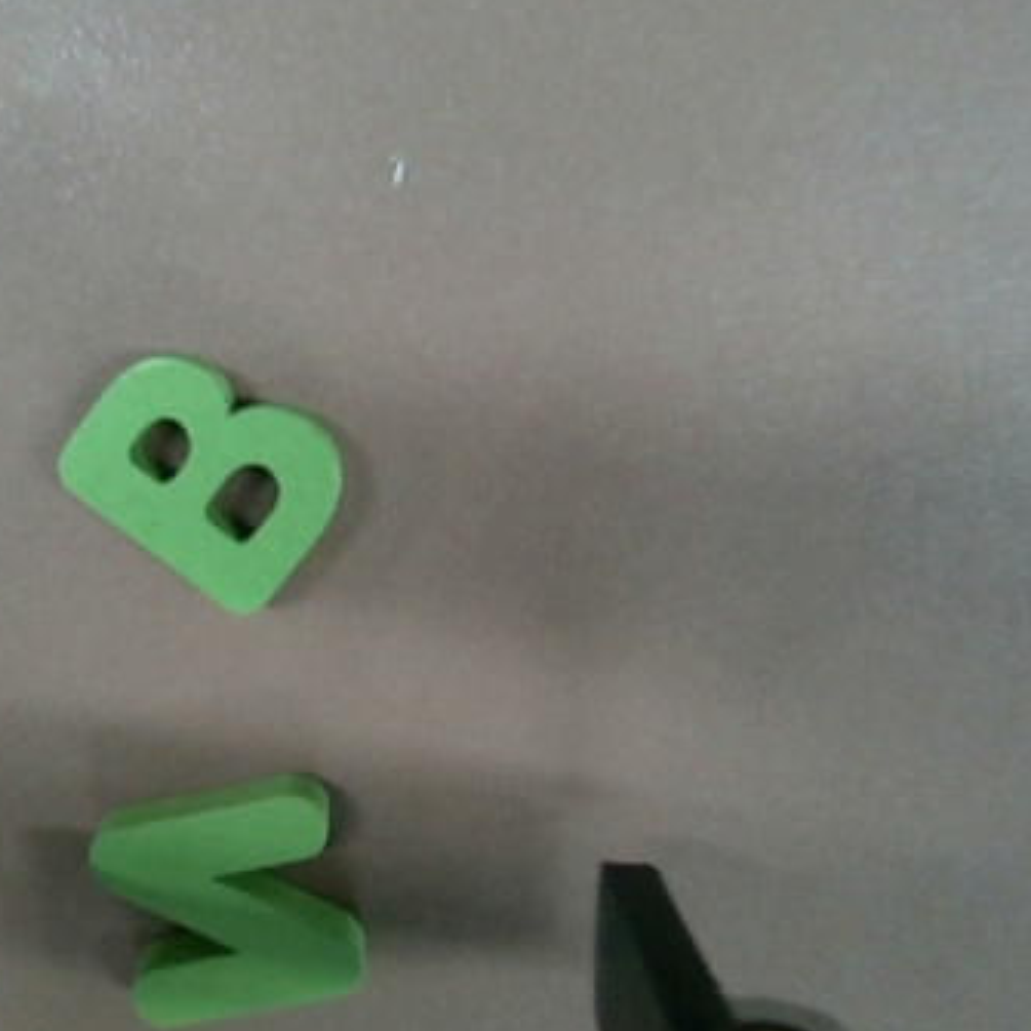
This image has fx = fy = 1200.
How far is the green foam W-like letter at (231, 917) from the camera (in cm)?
16.0
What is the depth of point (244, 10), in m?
0.142
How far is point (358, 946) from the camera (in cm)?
16.0
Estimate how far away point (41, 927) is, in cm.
16.8
